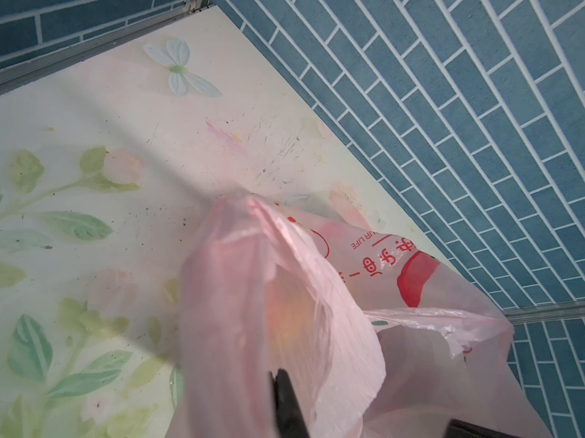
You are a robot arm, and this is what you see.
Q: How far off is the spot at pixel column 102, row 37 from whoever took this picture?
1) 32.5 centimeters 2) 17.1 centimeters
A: 1
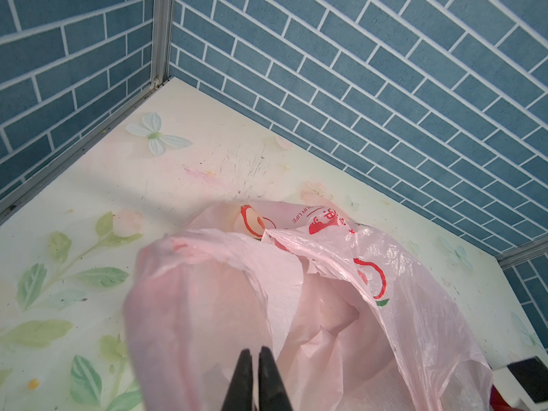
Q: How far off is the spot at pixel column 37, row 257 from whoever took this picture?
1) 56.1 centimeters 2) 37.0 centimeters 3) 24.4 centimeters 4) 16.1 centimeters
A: 3
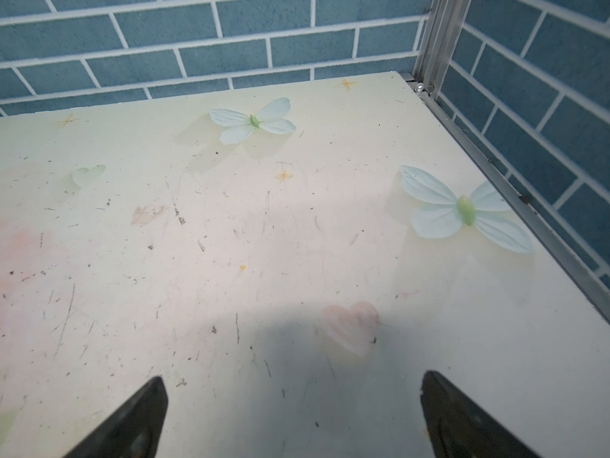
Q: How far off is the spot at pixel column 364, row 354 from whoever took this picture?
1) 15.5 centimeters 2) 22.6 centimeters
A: 1
